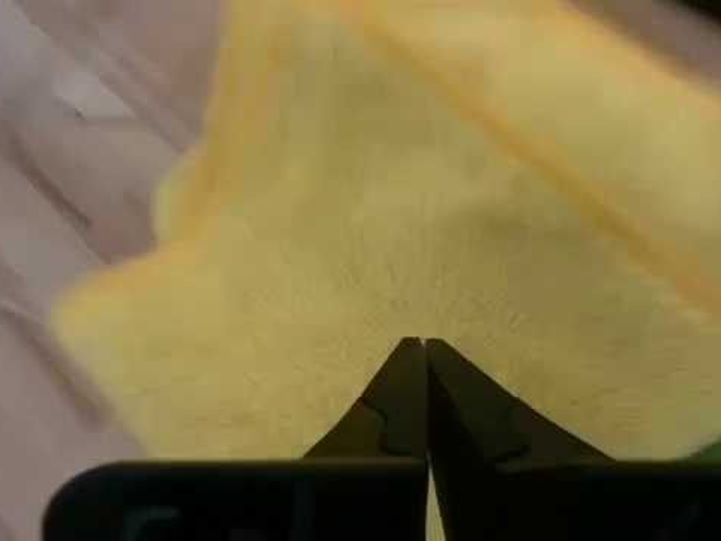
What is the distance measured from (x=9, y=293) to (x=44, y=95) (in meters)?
0.115

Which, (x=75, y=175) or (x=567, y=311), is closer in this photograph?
(x=567, y=311)

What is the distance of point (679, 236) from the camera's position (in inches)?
5.46

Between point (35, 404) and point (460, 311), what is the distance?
0.243 metres

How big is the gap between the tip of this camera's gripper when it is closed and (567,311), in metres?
0.045

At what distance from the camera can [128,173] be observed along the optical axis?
26.5cm

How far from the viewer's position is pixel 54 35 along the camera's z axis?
29.2cm

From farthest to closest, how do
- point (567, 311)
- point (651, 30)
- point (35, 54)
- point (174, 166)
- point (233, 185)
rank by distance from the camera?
1. point (35, 54)
2. point (174, 166)
3. point (651, 30)
4. point (233, 185)
5. point (567, 311)

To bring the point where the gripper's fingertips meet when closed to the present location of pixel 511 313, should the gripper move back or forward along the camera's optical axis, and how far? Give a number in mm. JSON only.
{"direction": "forward", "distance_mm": 24}

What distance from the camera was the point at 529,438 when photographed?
0.063 metres

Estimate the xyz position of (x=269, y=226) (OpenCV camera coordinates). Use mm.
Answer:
(-28, -14, 152)

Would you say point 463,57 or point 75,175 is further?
point 75,175

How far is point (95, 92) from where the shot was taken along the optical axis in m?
0.279

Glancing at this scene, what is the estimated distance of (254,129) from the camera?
15.0 centimetres

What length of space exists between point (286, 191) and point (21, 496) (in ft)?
0.770

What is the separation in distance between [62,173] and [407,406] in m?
0.278

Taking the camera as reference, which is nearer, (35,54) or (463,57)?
(463,57)

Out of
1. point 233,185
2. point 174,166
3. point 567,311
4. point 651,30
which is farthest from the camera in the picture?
point 174,166

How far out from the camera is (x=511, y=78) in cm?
14.1

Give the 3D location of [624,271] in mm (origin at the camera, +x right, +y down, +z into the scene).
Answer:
(70, 0, 125)

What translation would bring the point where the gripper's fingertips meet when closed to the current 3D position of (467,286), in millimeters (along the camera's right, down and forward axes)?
(14, -15, 27)

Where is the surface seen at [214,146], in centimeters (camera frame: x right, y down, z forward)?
(-4.6, -3.9, 15.8)

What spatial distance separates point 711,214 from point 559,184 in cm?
5.3

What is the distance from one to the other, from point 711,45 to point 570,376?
157 mm

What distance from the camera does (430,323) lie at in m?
0.140

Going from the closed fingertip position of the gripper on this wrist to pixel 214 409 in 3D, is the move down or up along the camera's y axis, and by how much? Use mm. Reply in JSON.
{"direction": "down", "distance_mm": 21}

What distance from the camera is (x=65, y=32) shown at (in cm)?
29.0
